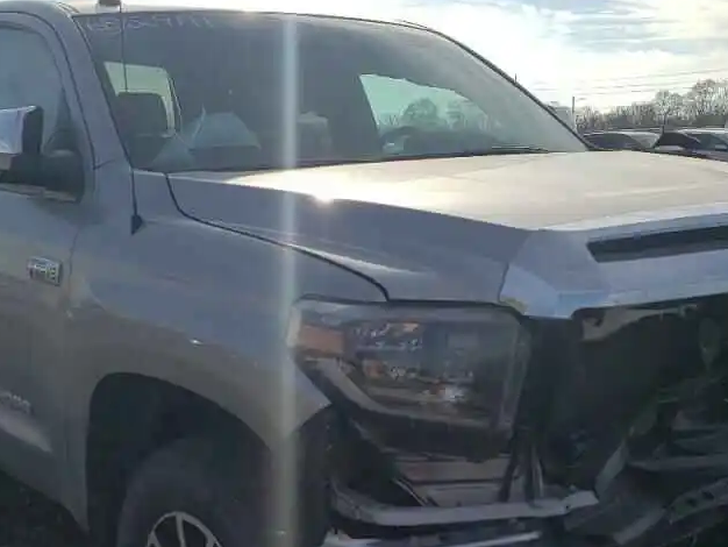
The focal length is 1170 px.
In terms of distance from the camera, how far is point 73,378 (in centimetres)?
326

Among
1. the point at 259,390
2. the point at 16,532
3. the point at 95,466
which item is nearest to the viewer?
the point at 259,390

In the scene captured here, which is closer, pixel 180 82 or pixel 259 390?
pixel 259 390

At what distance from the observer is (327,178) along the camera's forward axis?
3150 mm

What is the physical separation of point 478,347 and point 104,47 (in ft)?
5.92

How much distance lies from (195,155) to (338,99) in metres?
0.72

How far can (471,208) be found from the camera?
2.63 metres

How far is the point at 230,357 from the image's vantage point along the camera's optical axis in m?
2.63

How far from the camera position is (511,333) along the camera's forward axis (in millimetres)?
2427

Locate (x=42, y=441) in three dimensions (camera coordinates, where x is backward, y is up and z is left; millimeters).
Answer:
(-3509, -510, 979)

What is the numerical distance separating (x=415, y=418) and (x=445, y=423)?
64 millimetres

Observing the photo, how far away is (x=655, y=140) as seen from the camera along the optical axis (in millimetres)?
27791

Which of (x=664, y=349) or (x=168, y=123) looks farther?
(x=168, y=123)

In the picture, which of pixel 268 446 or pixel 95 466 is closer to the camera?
pixel 268 446

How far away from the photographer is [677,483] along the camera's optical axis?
273 cm

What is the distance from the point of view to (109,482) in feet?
10.8

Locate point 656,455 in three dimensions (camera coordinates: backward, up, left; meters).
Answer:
(-2.78, -0.43, -0.69)

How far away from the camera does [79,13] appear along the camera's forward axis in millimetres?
3797

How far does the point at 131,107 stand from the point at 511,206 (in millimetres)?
1357

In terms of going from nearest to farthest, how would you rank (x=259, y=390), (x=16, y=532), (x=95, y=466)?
(x=259, y=390), (x=95, y=466), (x=16, y=532)

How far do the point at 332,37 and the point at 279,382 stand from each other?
1.93 meters

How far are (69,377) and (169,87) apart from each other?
37.5 inches

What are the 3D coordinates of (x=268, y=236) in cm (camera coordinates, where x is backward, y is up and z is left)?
(-276, 8, 23)
